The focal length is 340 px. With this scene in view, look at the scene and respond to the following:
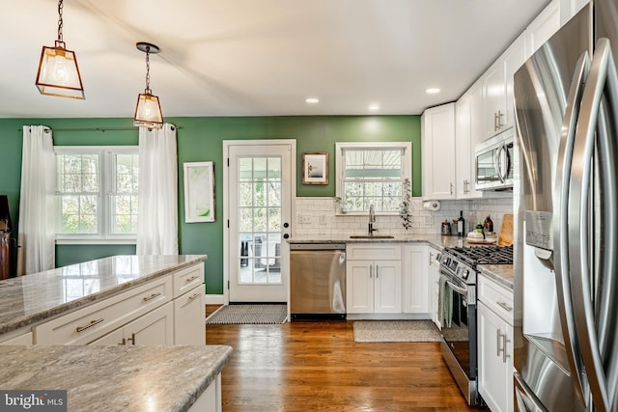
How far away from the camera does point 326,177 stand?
4.39 meters

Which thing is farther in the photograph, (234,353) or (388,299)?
(388,299)

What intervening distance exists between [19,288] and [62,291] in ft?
0.77

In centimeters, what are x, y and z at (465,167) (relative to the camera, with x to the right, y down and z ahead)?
(160, -39, 344)

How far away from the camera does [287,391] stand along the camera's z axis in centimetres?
233

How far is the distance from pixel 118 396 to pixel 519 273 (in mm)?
1185

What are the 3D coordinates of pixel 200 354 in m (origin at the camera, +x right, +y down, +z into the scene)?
(-0.28, 0.38, 0.87)

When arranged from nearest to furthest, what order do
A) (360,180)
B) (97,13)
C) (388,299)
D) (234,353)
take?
(97,13) < (234,353) < (388,299) < (360,180)

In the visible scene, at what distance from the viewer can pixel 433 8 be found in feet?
6.59

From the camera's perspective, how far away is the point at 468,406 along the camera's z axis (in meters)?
2.13

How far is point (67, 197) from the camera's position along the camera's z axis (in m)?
4.58

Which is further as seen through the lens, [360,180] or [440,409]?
[360,180]

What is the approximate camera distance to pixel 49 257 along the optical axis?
445 cm

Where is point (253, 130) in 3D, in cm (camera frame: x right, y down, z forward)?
(-74, -100, 449)

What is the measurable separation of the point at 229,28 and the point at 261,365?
251 cm

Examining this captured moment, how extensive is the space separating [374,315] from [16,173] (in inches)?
196

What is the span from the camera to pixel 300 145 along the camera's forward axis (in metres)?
4.43

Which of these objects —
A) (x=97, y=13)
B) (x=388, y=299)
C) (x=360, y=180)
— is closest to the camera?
(x=97, y=13)

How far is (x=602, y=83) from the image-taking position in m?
0.71

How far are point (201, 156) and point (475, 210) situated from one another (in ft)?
11.5

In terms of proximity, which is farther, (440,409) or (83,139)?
(83,139)

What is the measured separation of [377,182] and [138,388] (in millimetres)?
3988

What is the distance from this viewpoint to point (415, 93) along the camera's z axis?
139 inches
